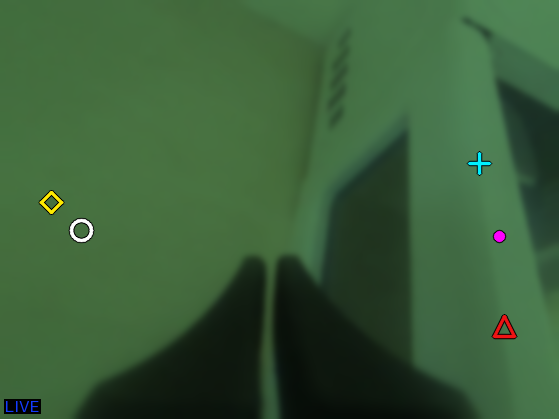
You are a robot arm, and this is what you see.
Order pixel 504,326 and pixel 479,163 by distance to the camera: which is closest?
pixel 504,326
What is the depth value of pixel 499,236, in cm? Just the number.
19.4
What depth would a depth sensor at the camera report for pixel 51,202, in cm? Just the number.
37.6
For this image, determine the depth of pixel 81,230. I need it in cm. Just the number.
37.3
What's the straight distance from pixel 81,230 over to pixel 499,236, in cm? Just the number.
32.3
